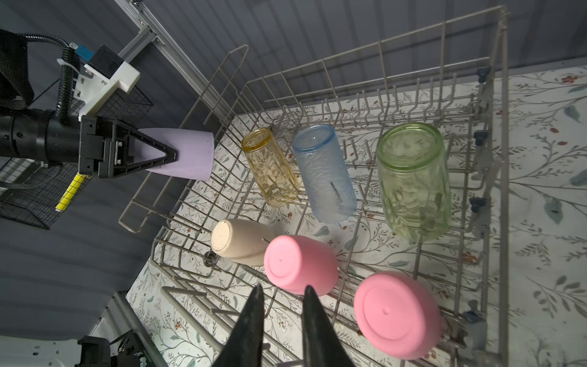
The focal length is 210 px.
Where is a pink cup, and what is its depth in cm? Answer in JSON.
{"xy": [300, 260], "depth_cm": 24.6}
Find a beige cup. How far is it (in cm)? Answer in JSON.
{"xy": [237, 241], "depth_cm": 32.7}
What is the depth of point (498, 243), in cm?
27.2
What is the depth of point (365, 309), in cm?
18.9
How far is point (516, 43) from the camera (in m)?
0.359
